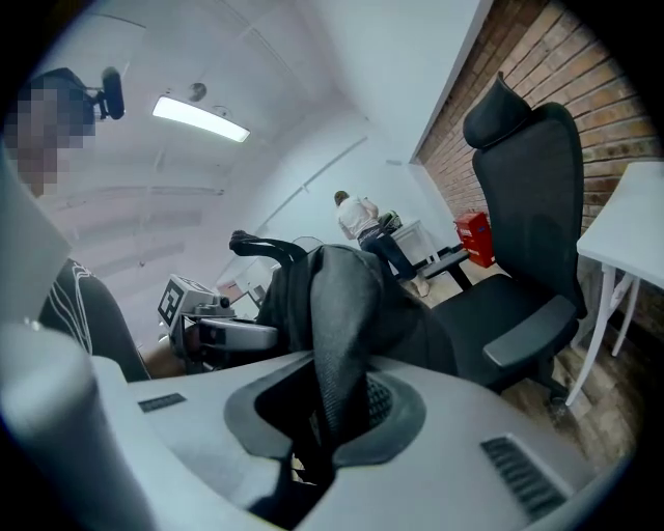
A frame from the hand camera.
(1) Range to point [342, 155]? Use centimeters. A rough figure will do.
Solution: approximately 208cm
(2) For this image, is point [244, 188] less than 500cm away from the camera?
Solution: yes
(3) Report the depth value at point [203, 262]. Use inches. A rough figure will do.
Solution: approximately 143in
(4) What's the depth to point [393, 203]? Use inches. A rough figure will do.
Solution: approximately 82in
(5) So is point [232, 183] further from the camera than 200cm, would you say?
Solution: yes
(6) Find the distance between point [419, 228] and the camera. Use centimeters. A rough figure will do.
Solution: approximately 168cm
